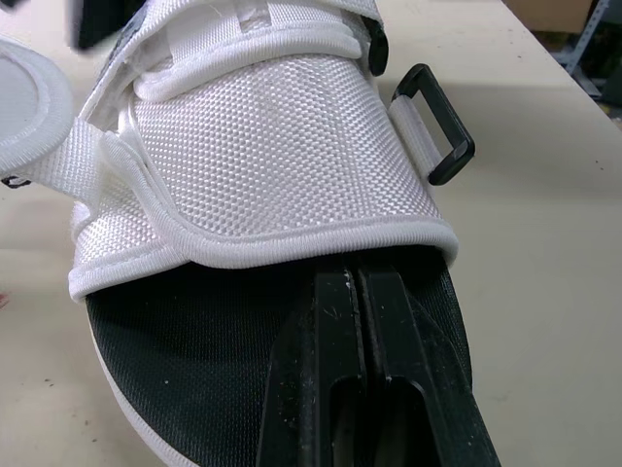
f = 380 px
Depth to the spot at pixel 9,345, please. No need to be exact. 13 centimeters
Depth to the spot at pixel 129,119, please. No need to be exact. 11 centimeters
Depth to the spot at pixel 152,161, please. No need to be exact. 10 centimeters
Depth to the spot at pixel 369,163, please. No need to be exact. 10 centimeters
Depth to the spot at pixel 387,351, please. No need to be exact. 6 centimeters
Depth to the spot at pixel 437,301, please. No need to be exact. 10 centimeters
